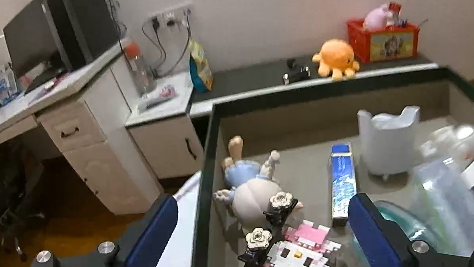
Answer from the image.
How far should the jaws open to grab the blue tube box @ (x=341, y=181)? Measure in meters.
about 0.020 m
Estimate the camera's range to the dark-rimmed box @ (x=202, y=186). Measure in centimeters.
about 16.0 cm
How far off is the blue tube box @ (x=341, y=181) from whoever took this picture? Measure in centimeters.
about 18.3 cm
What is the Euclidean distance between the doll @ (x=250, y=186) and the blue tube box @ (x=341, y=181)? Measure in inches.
about 2.8 in
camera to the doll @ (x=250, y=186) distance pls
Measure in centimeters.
about 16.9 cm
